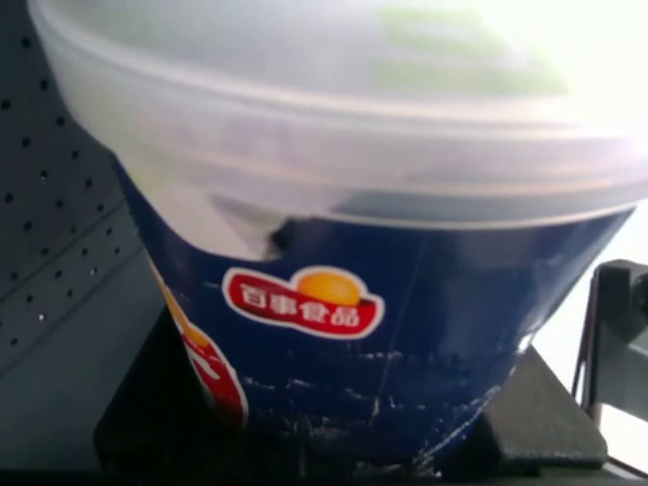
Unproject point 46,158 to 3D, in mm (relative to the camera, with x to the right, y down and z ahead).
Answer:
(-170, -52, 257)

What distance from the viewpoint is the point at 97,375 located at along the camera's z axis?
0.958ft

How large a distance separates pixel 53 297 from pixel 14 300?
30mm

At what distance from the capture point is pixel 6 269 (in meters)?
0.26

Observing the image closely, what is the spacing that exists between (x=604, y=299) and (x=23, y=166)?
54.7cm

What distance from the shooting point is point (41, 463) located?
25.0 centimetres

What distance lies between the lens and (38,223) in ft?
0.88

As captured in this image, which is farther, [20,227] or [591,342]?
[591,342]

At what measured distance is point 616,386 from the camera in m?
0.43

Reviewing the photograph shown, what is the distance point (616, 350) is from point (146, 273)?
453mm

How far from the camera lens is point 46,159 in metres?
0.26

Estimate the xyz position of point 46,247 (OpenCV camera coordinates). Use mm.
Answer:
(-186, 3, 281)

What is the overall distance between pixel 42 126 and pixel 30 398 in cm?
17.8

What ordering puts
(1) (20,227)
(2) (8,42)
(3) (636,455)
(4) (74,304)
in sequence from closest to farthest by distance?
1. (2) (8,42)
2. (1) (20,227)
3. (4) (74,304)
4. (3) (636,455)

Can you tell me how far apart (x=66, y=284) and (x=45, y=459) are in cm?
11.8

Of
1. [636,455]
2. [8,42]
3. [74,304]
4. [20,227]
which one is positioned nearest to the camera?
[8,42]

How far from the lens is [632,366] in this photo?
1.467 ft

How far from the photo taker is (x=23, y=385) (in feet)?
0.92

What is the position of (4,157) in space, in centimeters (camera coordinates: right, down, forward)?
(-17.9, -4.8, 23.3)

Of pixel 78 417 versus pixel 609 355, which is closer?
pixel 78 417

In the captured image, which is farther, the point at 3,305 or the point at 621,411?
the point at 621,411

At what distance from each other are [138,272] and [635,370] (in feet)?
1.54

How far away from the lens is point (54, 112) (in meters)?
0.25
